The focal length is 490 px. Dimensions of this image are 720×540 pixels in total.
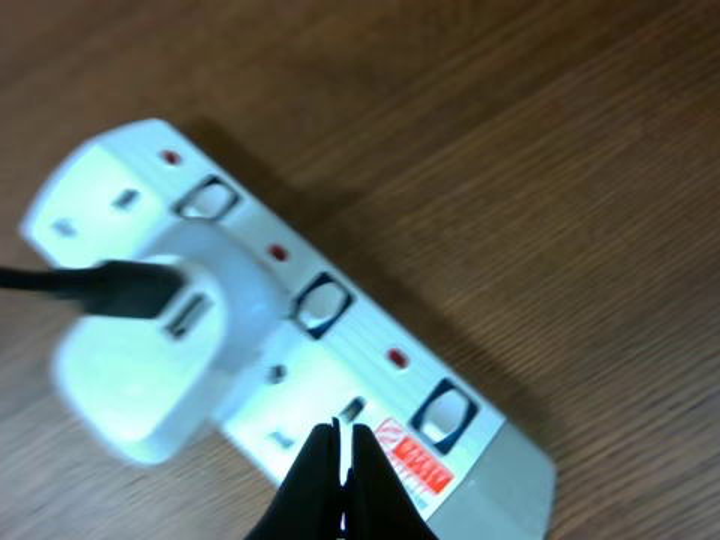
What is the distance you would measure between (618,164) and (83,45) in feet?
0.748

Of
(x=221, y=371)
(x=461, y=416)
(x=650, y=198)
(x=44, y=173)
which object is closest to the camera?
(x=221, y=371)

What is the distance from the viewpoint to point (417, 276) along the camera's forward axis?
18.6 cm

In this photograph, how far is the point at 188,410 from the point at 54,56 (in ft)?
0.586

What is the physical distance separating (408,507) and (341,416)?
98 millimetres

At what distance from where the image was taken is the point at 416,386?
0.161m

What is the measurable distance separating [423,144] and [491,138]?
26mm

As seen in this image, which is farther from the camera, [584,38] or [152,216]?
[584,38]

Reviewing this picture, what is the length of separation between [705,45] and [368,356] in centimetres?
17.1

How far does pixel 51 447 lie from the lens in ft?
0.634

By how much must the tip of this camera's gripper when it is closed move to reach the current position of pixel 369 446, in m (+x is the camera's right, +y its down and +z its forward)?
(0.005, -0.006, -0.014)

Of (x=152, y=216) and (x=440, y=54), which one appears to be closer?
(x=152, y=216)

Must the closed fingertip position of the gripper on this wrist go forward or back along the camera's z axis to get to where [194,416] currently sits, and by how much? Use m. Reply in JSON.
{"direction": "forward", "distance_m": 0.039}

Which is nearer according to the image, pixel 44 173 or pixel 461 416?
pixel 461 416

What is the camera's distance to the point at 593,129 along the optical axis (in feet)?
0.608

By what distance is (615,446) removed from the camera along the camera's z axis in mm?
174

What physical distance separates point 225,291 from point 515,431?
104mm

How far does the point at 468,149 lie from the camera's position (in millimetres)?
189

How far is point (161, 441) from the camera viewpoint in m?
0.133

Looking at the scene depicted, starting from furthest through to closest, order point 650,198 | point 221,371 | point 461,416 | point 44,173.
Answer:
point 44,173 → point 650,198 → point 461,416 → point 221,371

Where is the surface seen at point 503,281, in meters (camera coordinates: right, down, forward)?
(0.053, 0.004, 0.183)

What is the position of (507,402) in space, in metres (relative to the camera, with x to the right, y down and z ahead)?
(0.054, 0.048, 0.179)

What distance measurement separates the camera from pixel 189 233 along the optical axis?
5.42 inches

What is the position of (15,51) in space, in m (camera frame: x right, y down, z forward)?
(-0.155, -0.099, 0.212)

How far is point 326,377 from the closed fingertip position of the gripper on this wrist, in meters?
0.065

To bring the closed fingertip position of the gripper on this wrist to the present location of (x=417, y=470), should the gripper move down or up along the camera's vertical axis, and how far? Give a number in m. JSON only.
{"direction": "down", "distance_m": 0.029}

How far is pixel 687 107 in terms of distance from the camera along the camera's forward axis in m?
0.183
